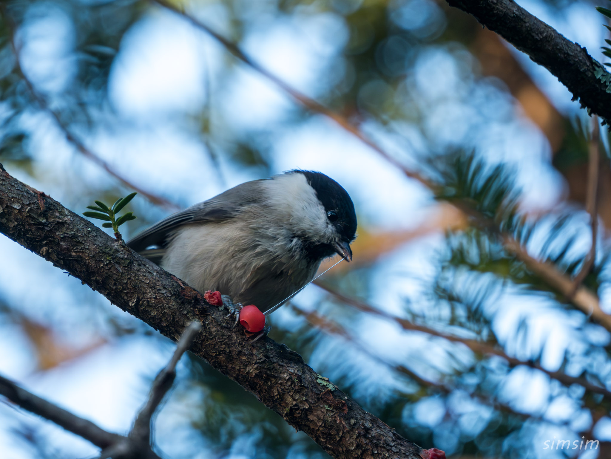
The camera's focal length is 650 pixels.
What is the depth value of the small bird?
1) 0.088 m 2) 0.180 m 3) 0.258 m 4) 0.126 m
3) 0.258 m
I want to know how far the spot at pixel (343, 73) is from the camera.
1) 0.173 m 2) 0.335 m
2) 0.335 m
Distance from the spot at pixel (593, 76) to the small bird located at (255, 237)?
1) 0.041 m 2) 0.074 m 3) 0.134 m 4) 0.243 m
3) 0.134 m
